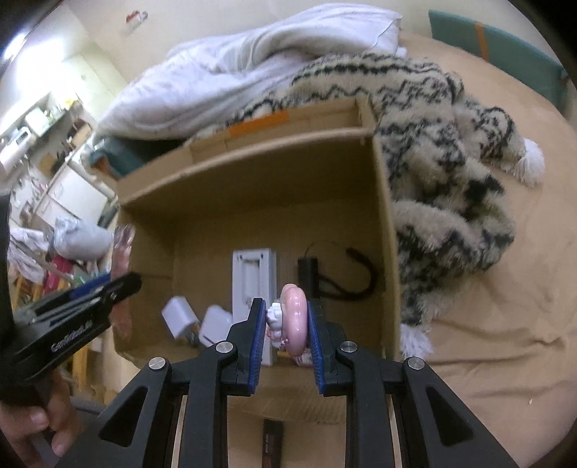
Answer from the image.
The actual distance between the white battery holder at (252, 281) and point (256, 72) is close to 20.9 inches.
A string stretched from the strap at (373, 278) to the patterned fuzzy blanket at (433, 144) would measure 6.1 inches.
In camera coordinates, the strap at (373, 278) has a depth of 7.8 inches.
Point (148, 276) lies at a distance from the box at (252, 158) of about 8.3 inches.
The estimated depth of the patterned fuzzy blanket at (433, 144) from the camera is 6.9 inches.
